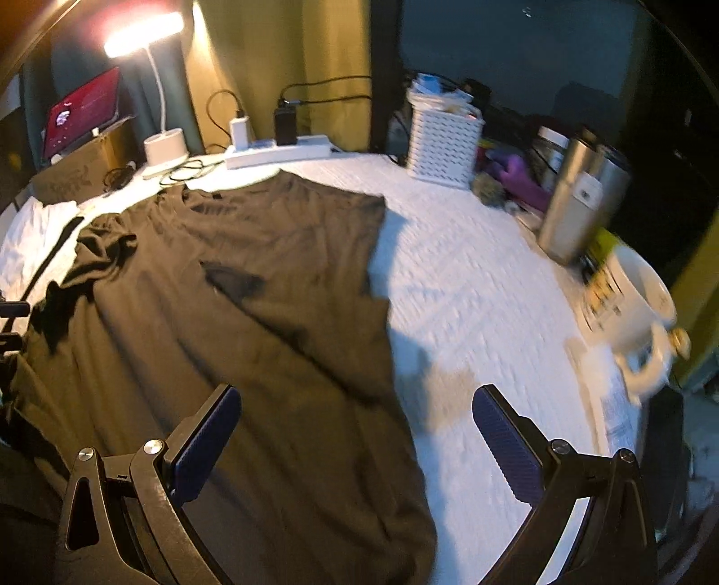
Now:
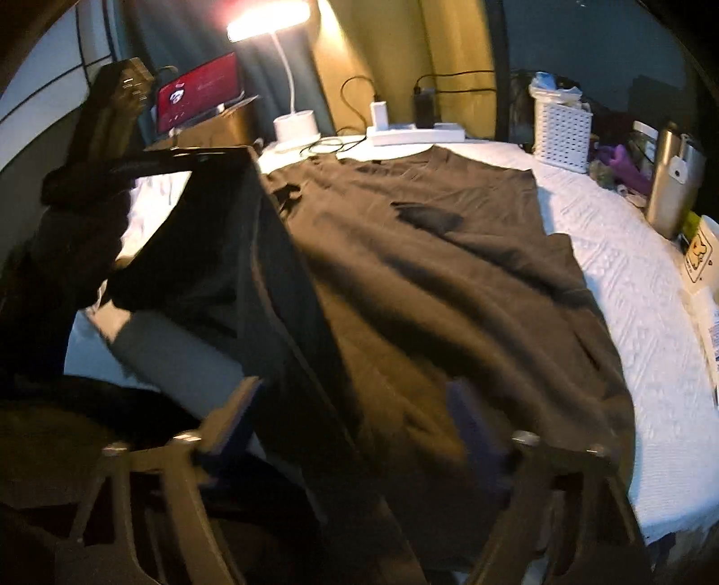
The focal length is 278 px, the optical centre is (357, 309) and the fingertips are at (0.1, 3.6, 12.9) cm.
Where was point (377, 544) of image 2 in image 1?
out of view
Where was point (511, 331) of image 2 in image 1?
[275, 441]
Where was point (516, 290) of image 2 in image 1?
[300, 380]
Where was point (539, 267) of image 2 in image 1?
[330, 352]
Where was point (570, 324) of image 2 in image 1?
[357, 429]
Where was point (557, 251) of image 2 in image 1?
[366, 324]
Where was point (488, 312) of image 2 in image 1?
[253, 417]
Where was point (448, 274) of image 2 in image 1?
[226, 361]
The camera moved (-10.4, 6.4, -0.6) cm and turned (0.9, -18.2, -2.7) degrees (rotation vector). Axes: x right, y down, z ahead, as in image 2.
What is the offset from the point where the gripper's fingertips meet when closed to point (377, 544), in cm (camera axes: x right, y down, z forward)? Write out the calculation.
Match in image 1: out of view, so can't triangulate
Estimated depth ≈ 9.6 cm
Right of the camera ≈ 0.9 cm
Down from the camera ≈ 11.1 cm
Offset = (right, down, depth) − fingertips = (0.9, 11.1, 9.6) − (0.1, 3.6, 12.9) = (0.8, 7.5, -3.3) cm
Between the fingers? no
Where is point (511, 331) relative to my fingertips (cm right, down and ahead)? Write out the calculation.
Match in image 1: (275, 441)
Lens distortion: too large to triangulate
Estimated depth ≈ 15.9 cm
Right of the camera ≈ 9.9 cm
Down from the camera ≈ 1.5 cm
Offset = (right, down, depth) − fingertips = (9.9, 1.5, 15.9) − (0.1, 3.6, 12.9) = (9.8, -2.1, 3.0) cm
Between the fingers? no
